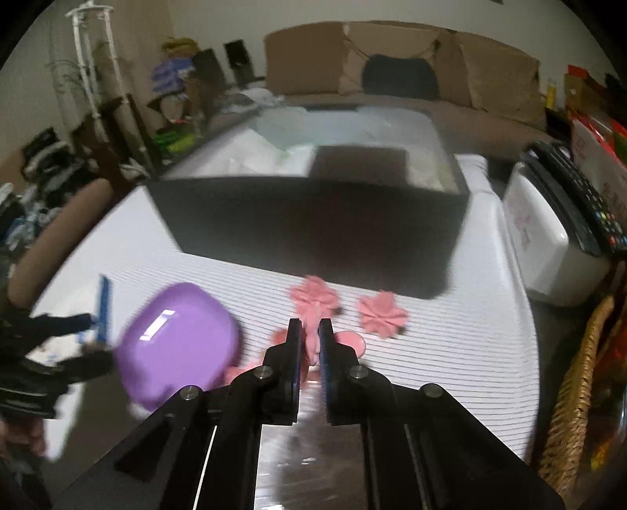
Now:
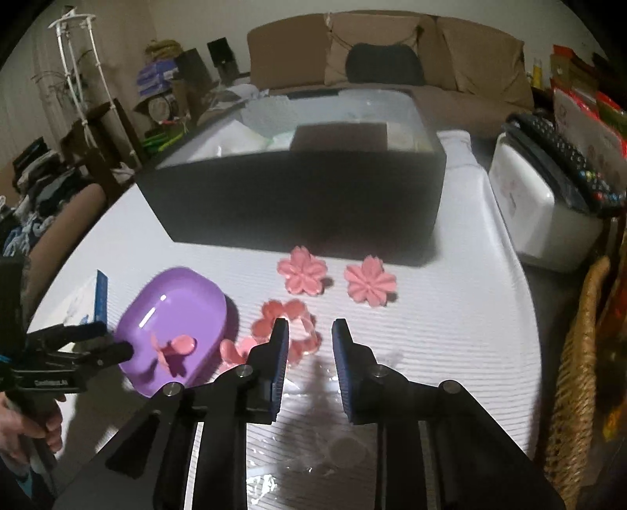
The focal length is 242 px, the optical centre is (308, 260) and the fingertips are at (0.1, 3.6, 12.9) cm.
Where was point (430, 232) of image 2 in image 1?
[443, 265]
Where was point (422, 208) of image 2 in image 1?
[437, 241]
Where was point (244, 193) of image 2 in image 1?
[257, 214]
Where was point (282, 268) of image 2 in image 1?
[294, 294]
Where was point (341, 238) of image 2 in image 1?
[354, 266]
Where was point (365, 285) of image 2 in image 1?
[376, 318]
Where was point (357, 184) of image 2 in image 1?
[375, 217]
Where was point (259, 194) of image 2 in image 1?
[273, 217]
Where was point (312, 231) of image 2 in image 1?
[325, 255]
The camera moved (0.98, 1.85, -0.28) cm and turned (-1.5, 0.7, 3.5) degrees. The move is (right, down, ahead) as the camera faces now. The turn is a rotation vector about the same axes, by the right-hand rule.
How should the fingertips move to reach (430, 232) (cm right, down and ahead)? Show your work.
Match in image 1: (443, 265)
Lens distortion: too large to triangulate
Depth by eye: about 18.3 cm
Right of the camera: about 10.2 cm
Down from the camera: about -2.4 cm
Offset = (right, down, depth) - fingertips = (10.2, -2.4, 18.3) - (0.1, 3.6, 12.9) = (10.1, -6.0, 5.4) cm
Would closing now pinch that exact spot? no
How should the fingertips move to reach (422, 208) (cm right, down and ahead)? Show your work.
Match in image 1: (437, 241)
Lens distortion: too large to triangulate
Depth by eye: about 16.7 cm
Right of the camera: about 8.7 cm
Down from the camera: about -4.0 cm
Offset = (right, down, depth) - fingertips = (8.7, -4.0, 16.7) - (0.1, 3.6, 12.9) = (8.6, -7.6, 3.8) cm
Would closing now pinch that exact spot? no
